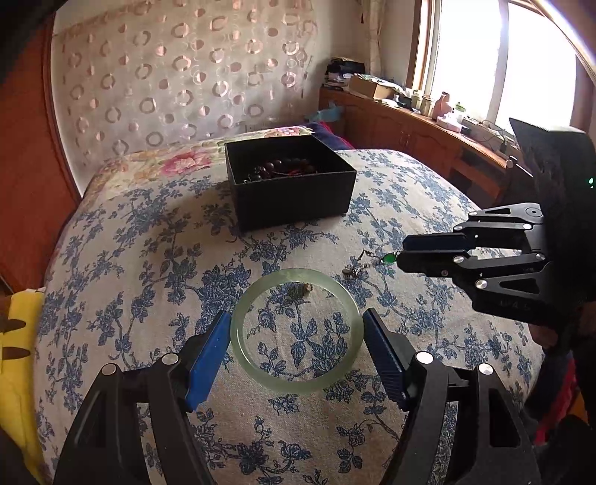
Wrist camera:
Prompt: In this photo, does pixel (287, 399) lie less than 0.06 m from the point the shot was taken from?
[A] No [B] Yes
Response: [A]

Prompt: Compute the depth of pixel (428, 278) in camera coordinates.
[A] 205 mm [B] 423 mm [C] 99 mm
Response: [A]

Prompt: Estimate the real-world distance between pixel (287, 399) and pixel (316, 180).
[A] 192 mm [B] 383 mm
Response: [A]

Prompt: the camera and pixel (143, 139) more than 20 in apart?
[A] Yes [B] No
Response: [A]

